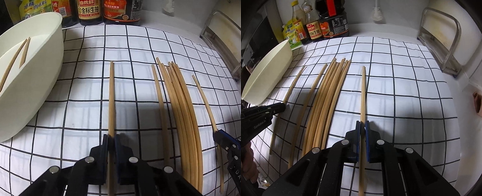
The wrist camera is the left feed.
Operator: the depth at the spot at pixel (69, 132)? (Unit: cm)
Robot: 12.4 cm or so.
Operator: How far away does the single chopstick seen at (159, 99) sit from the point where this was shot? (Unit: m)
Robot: About 0.158 m.
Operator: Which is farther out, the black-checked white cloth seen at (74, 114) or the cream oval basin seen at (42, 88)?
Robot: The more distant is the black-checked white cloth.
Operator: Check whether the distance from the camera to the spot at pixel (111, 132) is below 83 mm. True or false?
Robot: false
